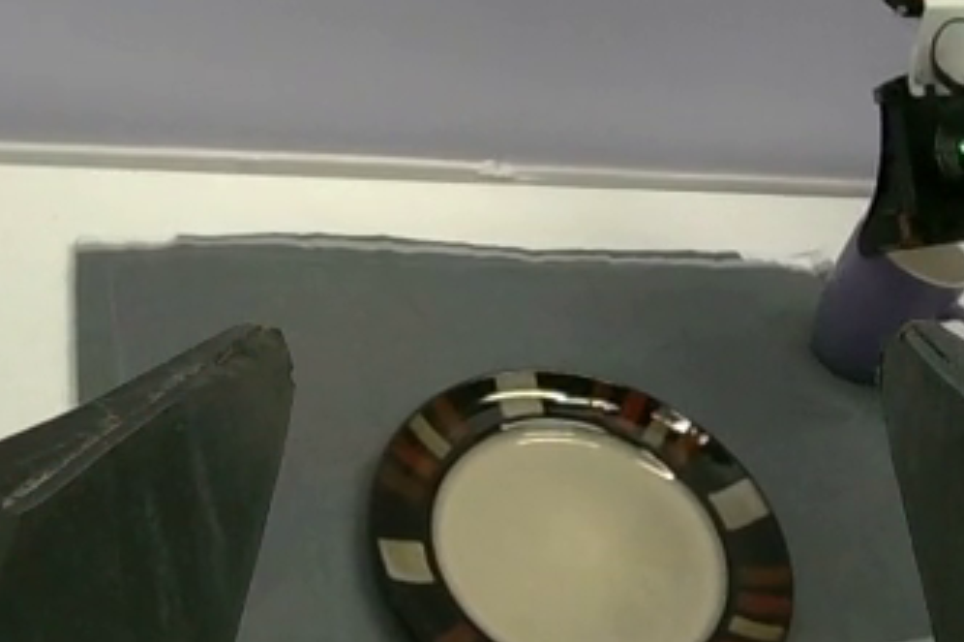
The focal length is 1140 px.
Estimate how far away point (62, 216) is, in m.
0.668
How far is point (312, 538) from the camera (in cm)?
54.5
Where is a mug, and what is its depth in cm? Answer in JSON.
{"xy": [875, 294], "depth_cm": 74.4}
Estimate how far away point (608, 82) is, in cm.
86.0
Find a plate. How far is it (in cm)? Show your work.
Pixel: (579, 550)
Endpoints: (373, 483), (789, 622)
Size in the image = √((789 - 373)² + (622 - 483)²) = 439 px
Actual size ≈ 22.2 cm
Distance = focal length × actual size / size in the image = 1140 × 22.2 / 439 = 57.6 cm
